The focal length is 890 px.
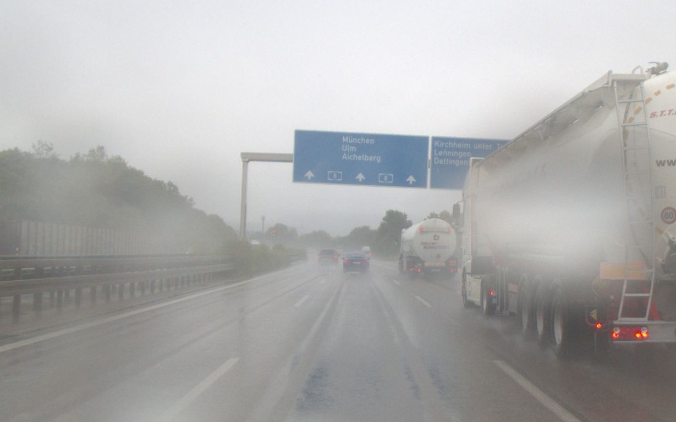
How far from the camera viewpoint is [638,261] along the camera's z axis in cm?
992

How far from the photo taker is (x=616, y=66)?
32.8 feet

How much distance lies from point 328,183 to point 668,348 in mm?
56843

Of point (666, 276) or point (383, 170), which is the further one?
point (383, 170)

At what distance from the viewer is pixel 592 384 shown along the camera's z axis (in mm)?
9602

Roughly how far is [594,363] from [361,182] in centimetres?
5625

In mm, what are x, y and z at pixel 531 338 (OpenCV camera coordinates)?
(2169, 1363, 9840)

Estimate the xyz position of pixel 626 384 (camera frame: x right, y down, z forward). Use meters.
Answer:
(3.19, 1.83, 9.59)

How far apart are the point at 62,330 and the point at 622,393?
35.0 feet

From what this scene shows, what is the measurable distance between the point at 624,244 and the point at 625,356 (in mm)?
1210

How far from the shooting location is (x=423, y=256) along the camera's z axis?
158 feet

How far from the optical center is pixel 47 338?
15356 millimetres

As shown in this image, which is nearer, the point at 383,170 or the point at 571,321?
the point at 571,321

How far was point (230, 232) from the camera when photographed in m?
65.6

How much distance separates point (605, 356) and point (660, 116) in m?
2.61

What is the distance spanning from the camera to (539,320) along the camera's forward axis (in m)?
10.0

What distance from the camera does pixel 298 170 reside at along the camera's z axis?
66.0 meters

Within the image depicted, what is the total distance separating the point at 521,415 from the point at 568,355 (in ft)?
2.74

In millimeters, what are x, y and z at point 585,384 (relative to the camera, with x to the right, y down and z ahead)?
(2735, 1825, 9621)

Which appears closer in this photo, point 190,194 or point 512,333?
point 512,333

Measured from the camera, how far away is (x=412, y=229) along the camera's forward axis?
4830 centimetres
